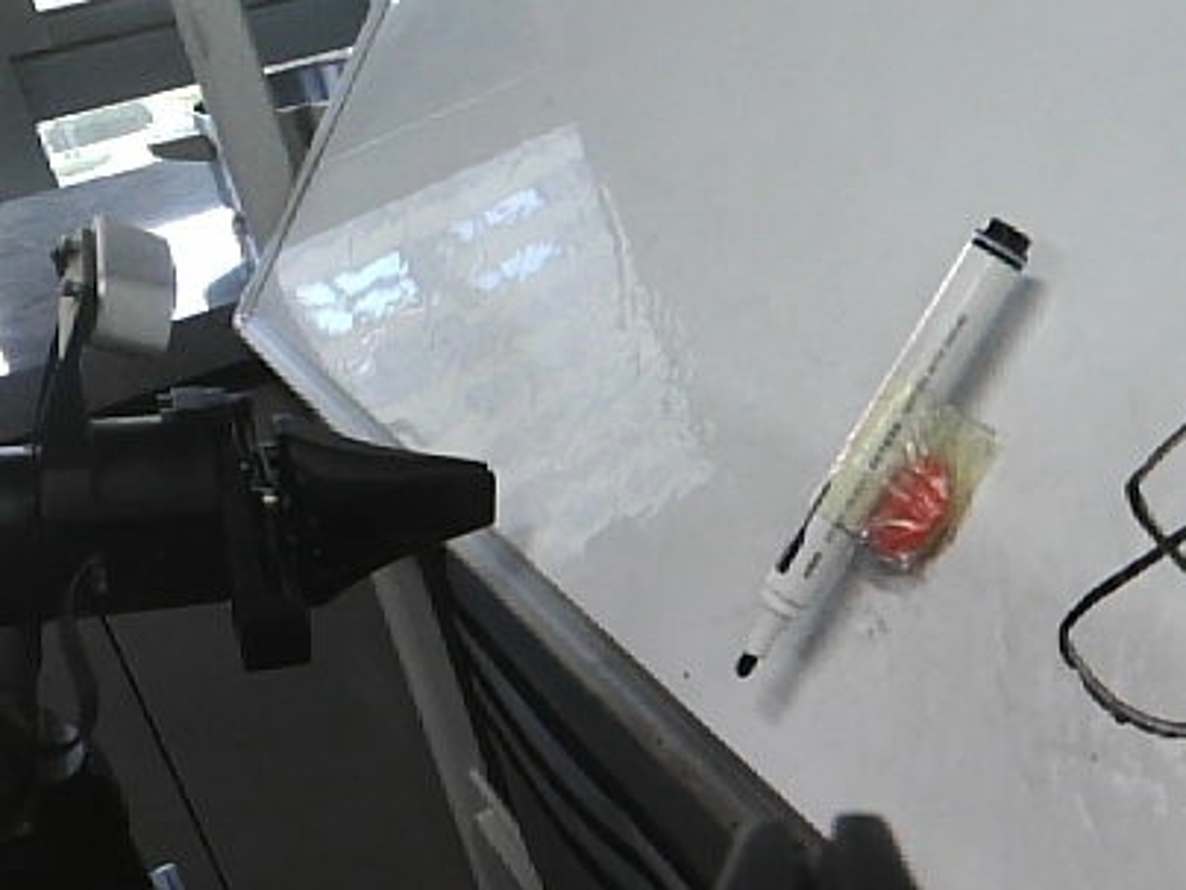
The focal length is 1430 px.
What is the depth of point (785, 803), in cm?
40.2
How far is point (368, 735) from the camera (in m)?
1.22
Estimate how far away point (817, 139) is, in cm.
49.1
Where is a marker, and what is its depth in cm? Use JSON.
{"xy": [970, 298], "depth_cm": 38.1}
